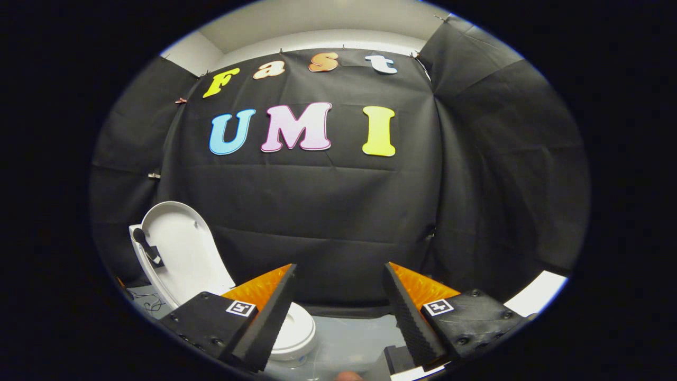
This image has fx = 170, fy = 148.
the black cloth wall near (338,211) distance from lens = 73.4 centimetres
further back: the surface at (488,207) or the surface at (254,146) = The surface at (254,146)
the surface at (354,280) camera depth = 73.3 centimetres
